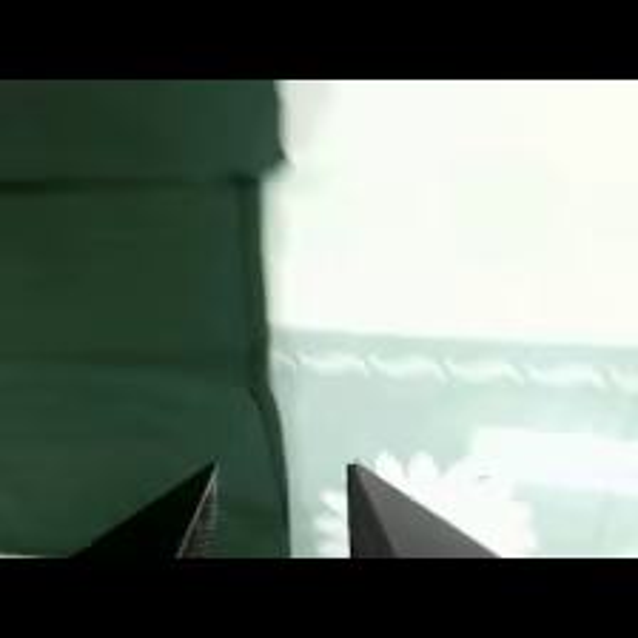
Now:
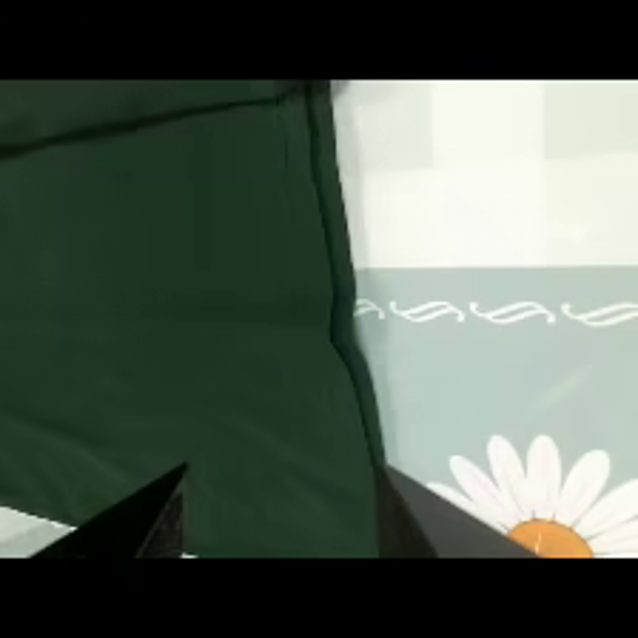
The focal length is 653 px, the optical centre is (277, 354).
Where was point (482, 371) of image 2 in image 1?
[376, 406]
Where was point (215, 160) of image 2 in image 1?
[133, 226]
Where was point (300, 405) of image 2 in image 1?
[212, 436]
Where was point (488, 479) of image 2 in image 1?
hidden
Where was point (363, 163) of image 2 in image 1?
[281, 241]
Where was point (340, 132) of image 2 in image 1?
[261, 213]
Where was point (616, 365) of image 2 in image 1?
[478, 401]
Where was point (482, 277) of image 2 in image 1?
[380, 335]
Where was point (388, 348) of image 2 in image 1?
[297, 389]
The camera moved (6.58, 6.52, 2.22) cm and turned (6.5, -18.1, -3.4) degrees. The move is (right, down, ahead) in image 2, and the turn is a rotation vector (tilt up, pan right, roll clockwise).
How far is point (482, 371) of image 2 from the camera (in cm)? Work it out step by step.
Match in image 1: (376, 406)
Lens distortion: small
With the camera's turn undone = (376, 406) rotated by (-6.5, 18.1, 3.4) degrees = (603, 505)
Disparity in y = 505 - 371 = 134 px
Pixels from centre = 505 - 354 = 151 px
Depth = (focal length · move down - pixels from centre · move ahead) / disparity = (653 · 6.52 - 151 · 2.22) / 134 = (4257.56 - 335.22) / 134 = 3922.34 / 134 = 29.3 cm
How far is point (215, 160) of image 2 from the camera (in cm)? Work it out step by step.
Match in image 1: (133, 226)
Lens distortion: small
With the camera's turn undone = (133, 226) rotated by (-6.5, 18.1, 3.4) degrees = (348, 302)
Disparity in y = 302 - 160 = 142 px
Pixels from centre = 302 - 354 = -52 px
Depth = (focal length · move down - pixels from centre · move ahead) / disparity = (653 · 6.52 - (-52) · 2.22) / 142 = (4257.56 - (-115.44)) / 142 = 4373 / 142 = 30.8 cm
